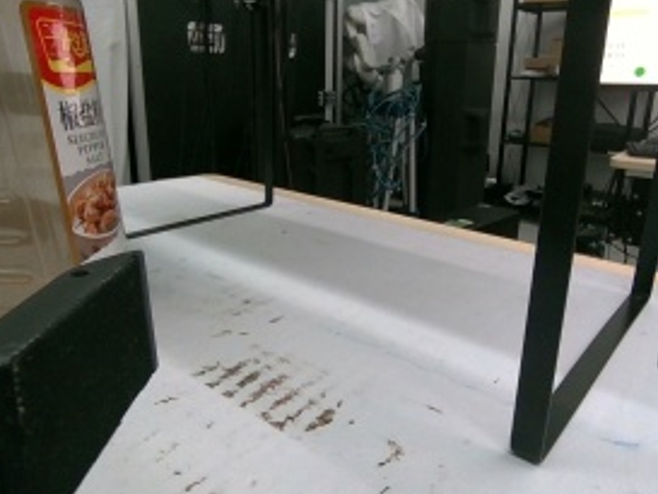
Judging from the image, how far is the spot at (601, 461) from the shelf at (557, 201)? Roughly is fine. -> 0.10 m
